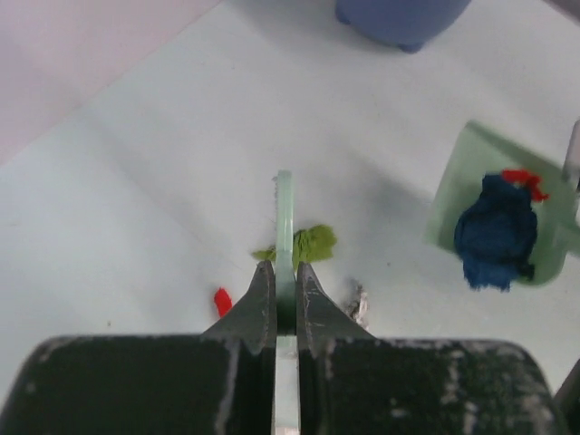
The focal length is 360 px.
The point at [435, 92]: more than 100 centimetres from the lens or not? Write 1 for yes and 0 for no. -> 0
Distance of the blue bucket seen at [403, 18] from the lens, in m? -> ~0.474 metres.
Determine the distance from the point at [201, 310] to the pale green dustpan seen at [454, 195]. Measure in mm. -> ~310 millimetres.
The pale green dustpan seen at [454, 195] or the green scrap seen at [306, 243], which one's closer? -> The pale green dustpan.
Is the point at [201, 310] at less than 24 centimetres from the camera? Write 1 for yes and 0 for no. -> 0
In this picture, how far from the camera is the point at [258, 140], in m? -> ~0.486 metres.
